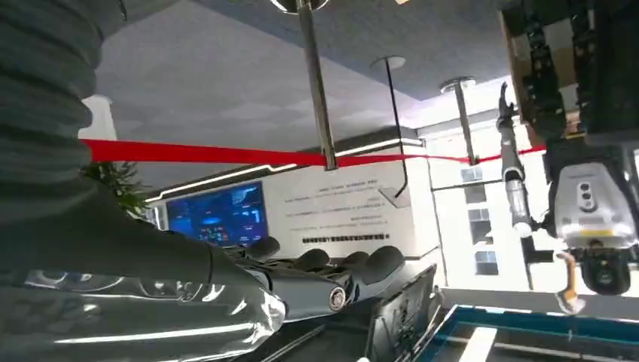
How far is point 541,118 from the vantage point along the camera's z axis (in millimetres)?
1708

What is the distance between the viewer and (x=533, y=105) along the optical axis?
1.751m

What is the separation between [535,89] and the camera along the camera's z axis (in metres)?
1.761

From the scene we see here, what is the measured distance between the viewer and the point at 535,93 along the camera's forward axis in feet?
5.759
